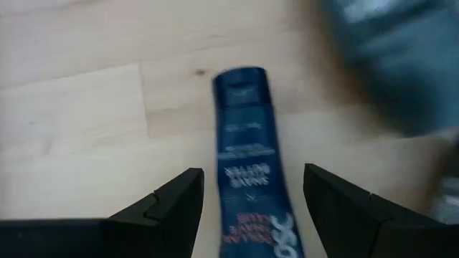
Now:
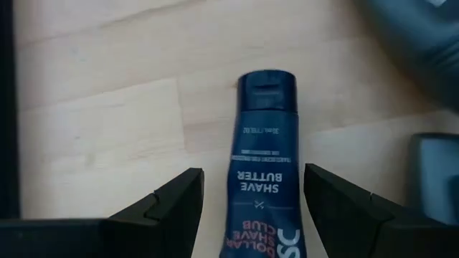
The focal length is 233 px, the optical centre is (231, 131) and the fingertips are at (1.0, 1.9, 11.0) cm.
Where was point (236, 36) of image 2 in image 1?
[197, 25]
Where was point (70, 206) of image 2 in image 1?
[27, 196]
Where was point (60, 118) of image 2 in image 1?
[12, 104]
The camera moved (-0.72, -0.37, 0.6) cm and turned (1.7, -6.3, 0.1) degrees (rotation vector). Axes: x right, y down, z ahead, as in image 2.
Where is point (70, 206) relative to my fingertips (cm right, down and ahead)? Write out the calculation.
In image 1: (27, 196)
Lens distortion: small
With the camera's turn undone = (27, 196) rotated by (-1.7, 6.3, -0.1) degrees = (67, 198)
Parallax in y = 198 - 206 = -8 px, too small to triangulate
Estimated depth ~ 14.3 cm
Right of the camera ~ -10.0 cm
Down from the camera ~ 4.7 cm
Offset = (right, down, depth) - fingertips = (-10.0, 4.7, 14.3) - (1.0, 1.9, 11.0) = (-11.0, 2.8, 3.3) cm
Would the fingertips close on that exact spot? no
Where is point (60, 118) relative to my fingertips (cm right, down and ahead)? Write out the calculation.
In image 1: (12, 104)
Lens distortion: small
With the camera's turn undone = (12, 104) rotated by (-1.7, 6.3, -0.1) degrees = (56, 113)
Parallax in y = 113 - 118 = -5 px, too small to triangulate
Estimated depth ~ 14.9 cm
Right of the camera ~ -11.1 cm
Down from the camera ~ -0.8 cm
Offset = (right, down, depth) - fingertips = (-11.1, -0.8, 14.9) - (1.0, 1.9, 11.0) = (-12.1, -2.7, 3.9) cm
Would the fingertips close on that exact spot? no
